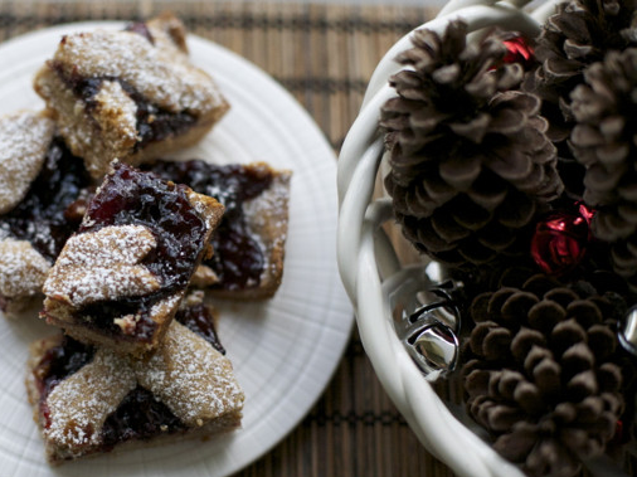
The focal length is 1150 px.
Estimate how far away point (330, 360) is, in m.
0.503
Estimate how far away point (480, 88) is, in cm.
38.8
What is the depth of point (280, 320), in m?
0.509
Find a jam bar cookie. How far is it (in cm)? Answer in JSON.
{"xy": [130, 395], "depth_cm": 47.7}
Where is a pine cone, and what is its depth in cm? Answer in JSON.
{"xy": [466, 151], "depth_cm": 39.6}
